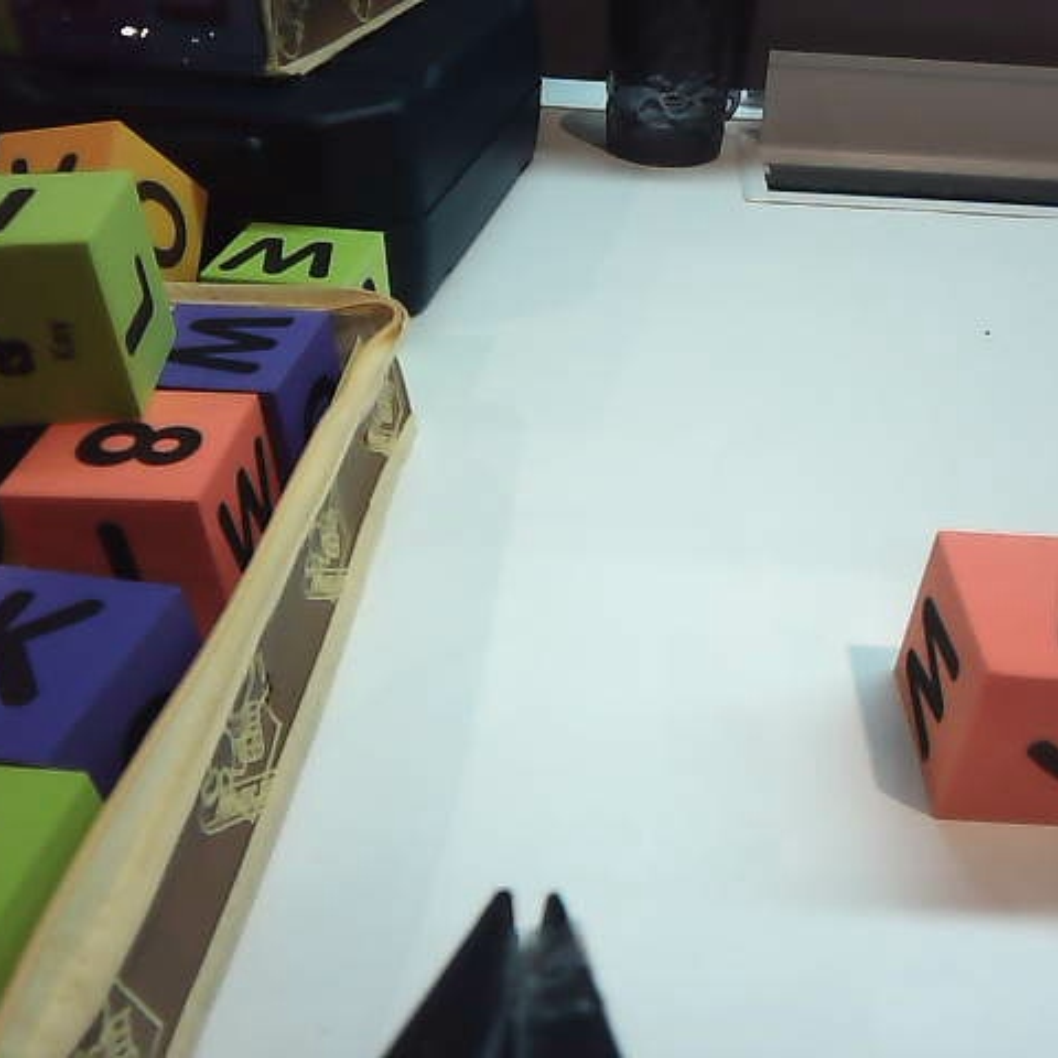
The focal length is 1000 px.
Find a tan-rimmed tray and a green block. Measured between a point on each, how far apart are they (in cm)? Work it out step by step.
Tan-rimmed tray: pixel (274, 662), depth ≈ 24.7 cm
Green block: pixel (38, 298), depth ≈ 25.3 cm
Gap in the image plane ≈ 11.0 cm
Depth gap = 25.3 − 24.7 = 0.6 cm
Distance = √(gap in the image plane² + depth gap²) = √(11.0² + 0.6²) = 11.0 cm
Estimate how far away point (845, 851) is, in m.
0.24
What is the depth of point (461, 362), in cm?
42.6
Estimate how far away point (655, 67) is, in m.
0.61
